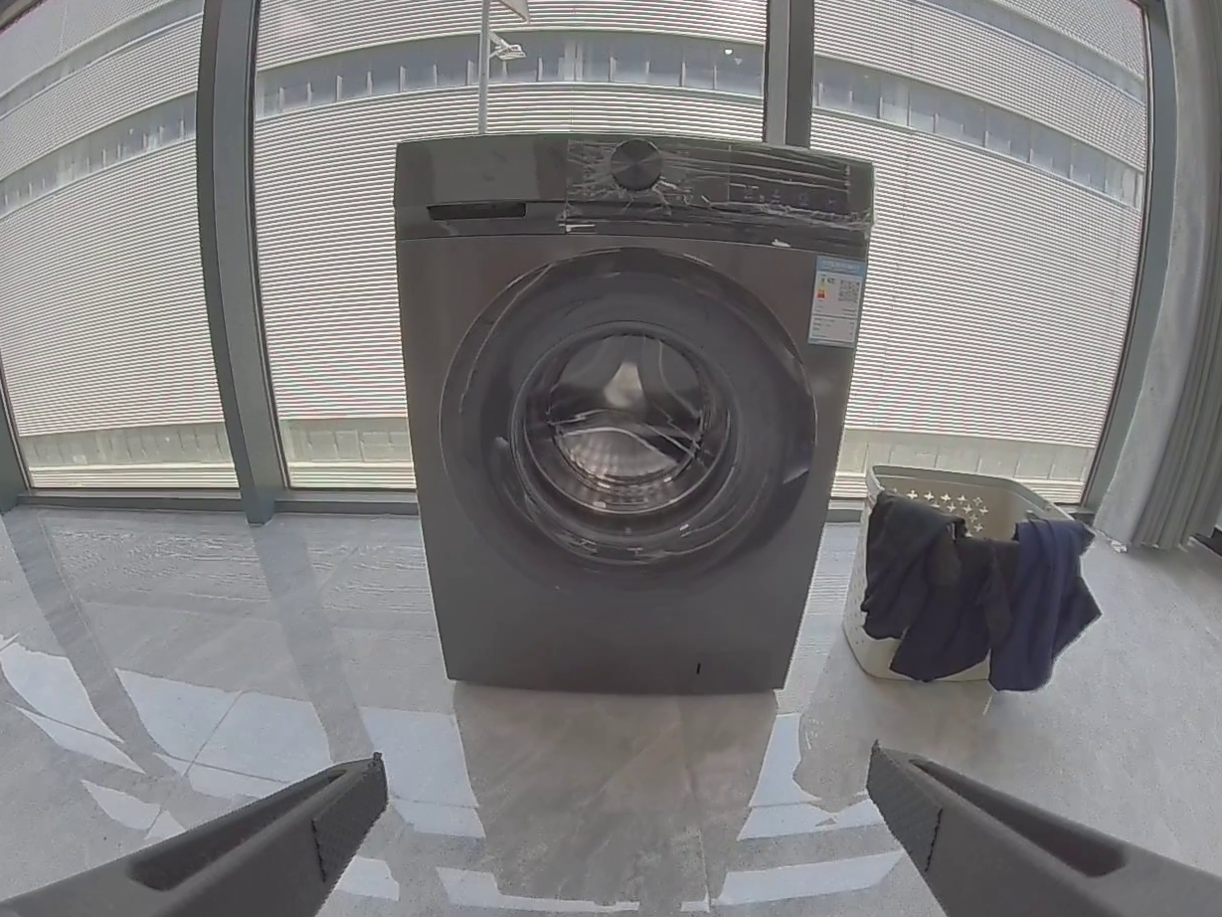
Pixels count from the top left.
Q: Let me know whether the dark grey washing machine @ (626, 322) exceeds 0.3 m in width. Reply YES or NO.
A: YES
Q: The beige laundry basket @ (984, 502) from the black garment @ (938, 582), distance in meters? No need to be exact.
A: approximately 0.40 m
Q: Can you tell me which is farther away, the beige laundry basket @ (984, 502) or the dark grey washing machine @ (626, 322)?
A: the beige laundry basket
